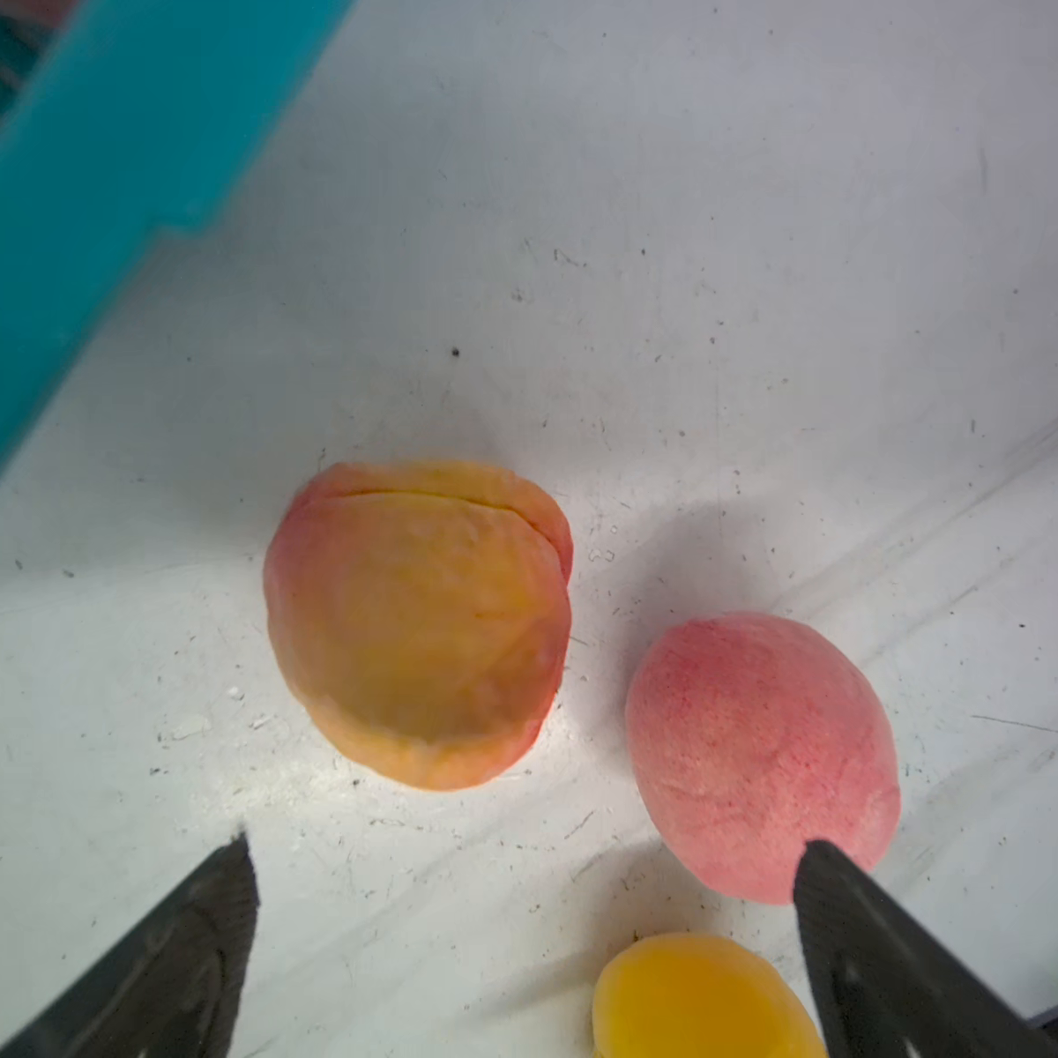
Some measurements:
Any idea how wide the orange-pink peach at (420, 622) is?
around 6.2 cm

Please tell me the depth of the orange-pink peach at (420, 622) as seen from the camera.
around 11.1 cm

